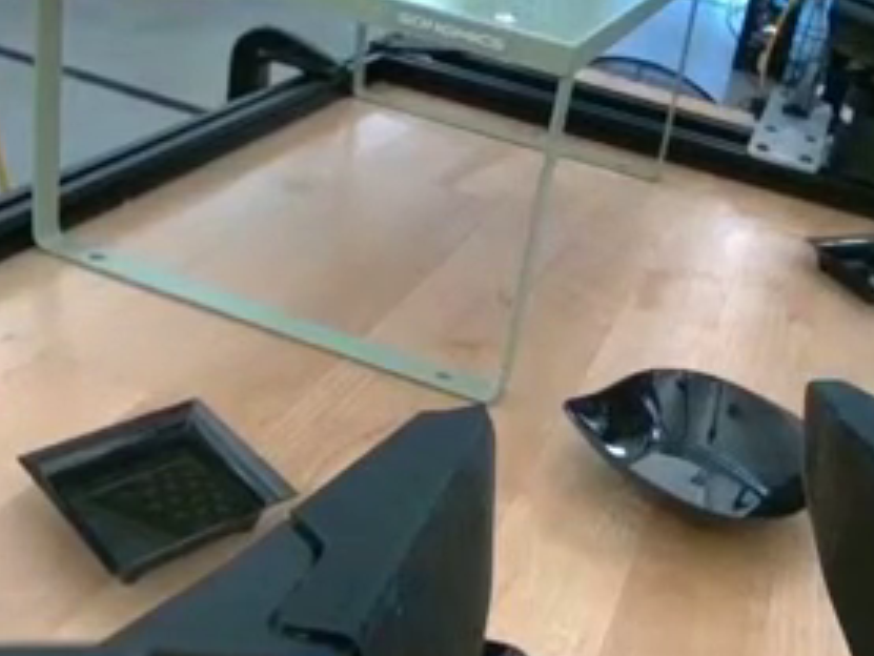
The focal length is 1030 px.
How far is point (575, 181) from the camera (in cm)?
66.0
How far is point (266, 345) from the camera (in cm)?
42.6
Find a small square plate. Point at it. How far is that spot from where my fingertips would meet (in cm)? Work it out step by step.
Where the fingertips would meet: pixel (639, 419), depth ≈ 11.0 cm
Small square plate: pixel (162, 484), depth ≈ 32.6 cm
Forward = object depth − fingertip depth = 32.6 − 11.0 = 21.6 cm
Right of the fingertips ≈ -13.2 cm
Down from the fingertips ≈ 5.9 cm
Straight-line distance = √(forward² + right² + down²) = √(21.6² + (-13.2)² + 5.9²) = 26.0 cm
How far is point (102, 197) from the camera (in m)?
0.502
